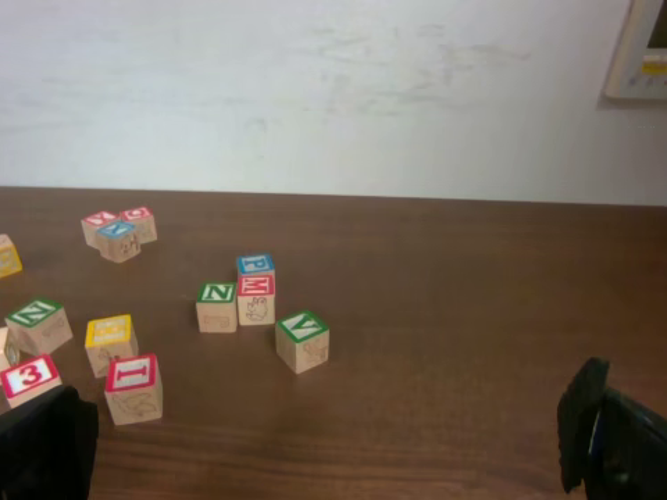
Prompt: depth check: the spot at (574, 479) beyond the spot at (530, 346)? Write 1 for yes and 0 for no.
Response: 0

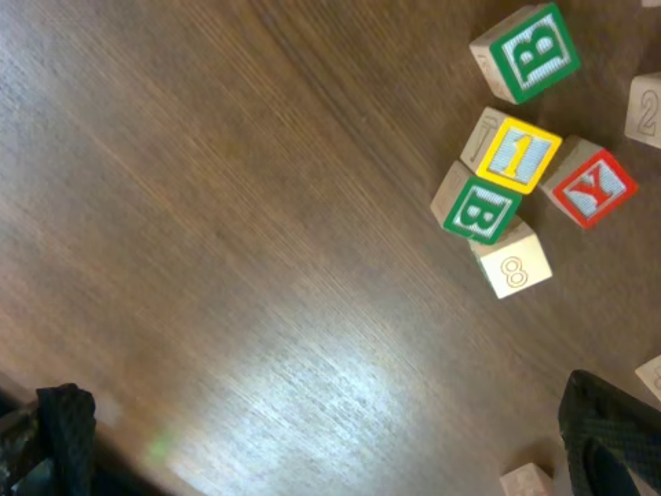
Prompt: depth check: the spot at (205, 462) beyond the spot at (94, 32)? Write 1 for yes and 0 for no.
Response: 1

